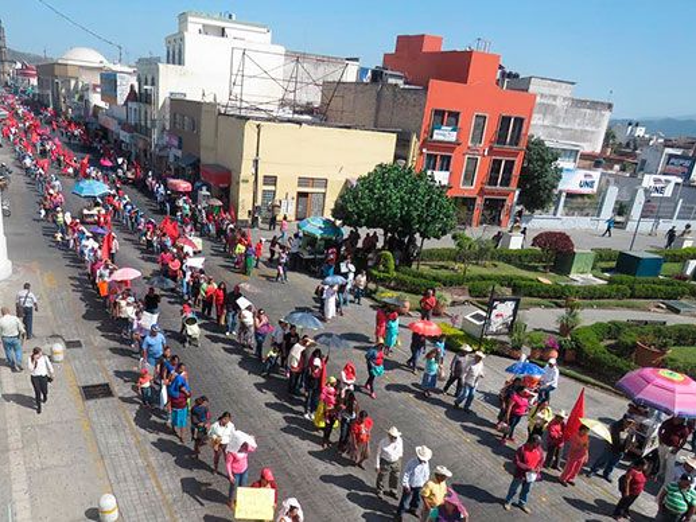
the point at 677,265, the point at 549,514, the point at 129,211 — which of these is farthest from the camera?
the point at 677,265

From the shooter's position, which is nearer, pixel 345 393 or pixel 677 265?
pixel 345 393

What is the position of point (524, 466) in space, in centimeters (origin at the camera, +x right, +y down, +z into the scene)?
(334, 389, 1027)

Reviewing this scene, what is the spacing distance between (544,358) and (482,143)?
24262 mm

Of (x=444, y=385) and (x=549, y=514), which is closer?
(x=549, y=514)

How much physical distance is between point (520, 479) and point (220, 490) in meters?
5.86

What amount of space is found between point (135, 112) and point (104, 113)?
15723mm

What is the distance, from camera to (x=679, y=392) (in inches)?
454

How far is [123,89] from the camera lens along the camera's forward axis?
2164 inches

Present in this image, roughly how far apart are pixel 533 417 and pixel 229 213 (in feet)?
77.5

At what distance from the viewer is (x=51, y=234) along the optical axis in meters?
25.9

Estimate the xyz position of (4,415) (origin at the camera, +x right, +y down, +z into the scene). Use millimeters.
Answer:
(-7706, 3460, 11740)

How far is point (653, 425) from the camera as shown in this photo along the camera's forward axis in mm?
12540

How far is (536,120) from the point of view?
6614 centimetres

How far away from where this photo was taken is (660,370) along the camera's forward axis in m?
12.4

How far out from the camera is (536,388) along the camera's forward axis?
14112 millimetres

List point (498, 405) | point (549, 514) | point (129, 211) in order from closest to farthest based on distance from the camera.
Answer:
point (549, 514), point (498, 405), point (129, 211)

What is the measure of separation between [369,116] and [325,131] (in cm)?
899

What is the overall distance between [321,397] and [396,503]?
2.95 m

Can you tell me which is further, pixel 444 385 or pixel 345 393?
pixel 444 385

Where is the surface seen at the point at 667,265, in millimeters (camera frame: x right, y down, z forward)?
(20540, 303, 35280)

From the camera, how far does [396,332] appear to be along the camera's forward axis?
17.2 meters

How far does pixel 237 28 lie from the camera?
62.0 meters
